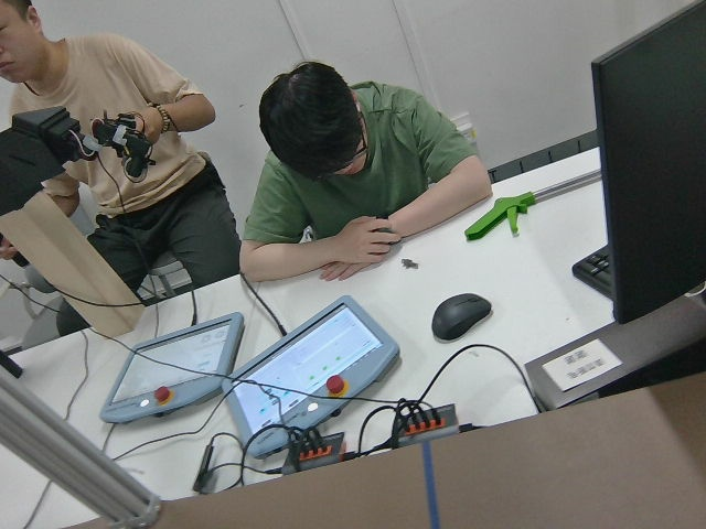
From one end to the other, the mouse is roughly 9.9 centimeters.
A grasp on the mouse requires a jaw opening of about 6.0 centimeters.
